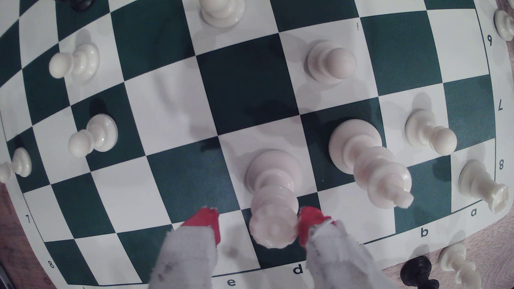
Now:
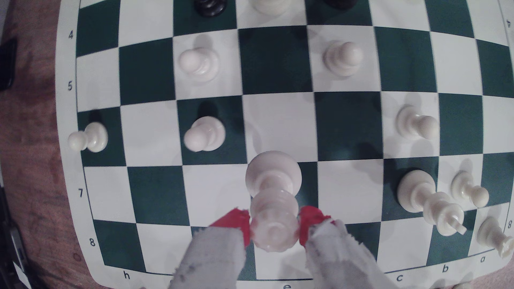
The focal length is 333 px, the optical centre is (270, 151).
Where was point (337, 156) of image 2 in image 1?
[241, 124]
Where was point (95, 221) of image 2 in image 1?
[46, 243]
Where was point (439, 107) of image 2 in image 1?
[365, 36]
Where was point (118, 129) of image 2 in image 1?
[36, 149]
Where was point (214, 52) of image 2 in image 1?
[92, 45]
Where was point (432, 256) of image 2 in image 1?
[401, 221]
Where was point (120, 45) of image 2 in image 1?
[22, 66]
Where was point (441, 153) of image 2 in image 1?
[380, 92]
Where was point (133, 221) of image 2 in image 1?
[71, 237]
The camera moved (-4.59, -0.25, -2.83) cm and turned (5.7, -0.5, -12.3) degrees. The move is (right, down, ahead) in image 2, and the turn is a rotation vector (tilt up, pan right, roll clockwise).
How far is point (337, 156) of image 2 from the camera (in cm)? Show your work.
Same point in image 1: (241, 124)
Lens distortion: small
Without the rotation = (241, 124) rotated by (-5.7, 0.5, 12.3) degrees = (247, 152)
Shift in x = 247 - 337 = -90 px
Pixels from centre = 247 - 270 = -23 px
Depth = (focal length × move right - pixels from centre × move ahead) / shift = (333 × (-4.59) - (-23) × (-2.83)) / (-90) = (-1528.47 - 65.09) / (-90) = -1593.56 / (-90) = 17.7 cm
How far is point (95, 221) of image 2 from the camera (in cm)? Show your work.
Same point in image 1: (46, 243)
Lens distortion: too large to triangulate
Depth by eye ≈ 18.9 cm
